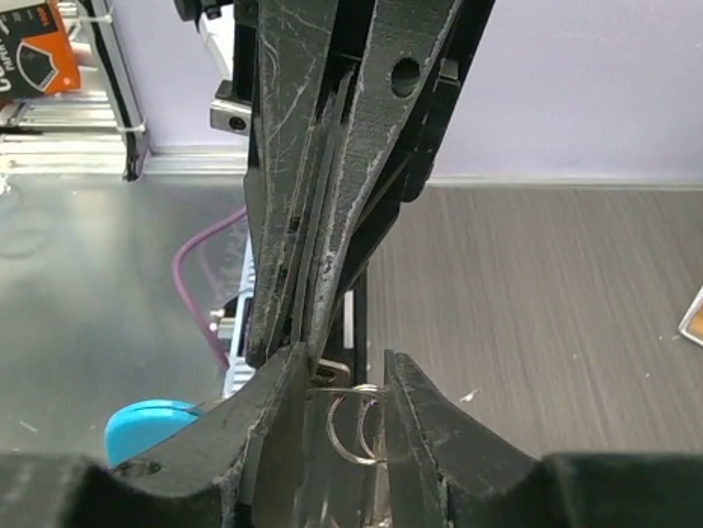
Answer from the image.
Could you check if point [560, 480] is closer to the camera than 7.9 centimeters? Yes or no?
yes
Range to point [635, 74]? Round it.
About 75 centimeters from the camera.
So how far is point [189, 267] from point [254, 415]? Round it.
Around 62 centimeters, point to point.
